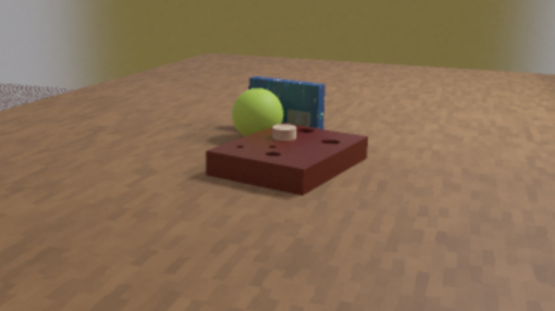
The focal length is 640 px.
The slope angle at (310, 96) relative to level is 90°.
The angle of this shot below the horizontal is 16°.
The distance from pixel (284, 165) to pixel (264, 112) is 18 cm.
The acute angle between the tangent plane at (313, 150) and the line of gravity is 90°.
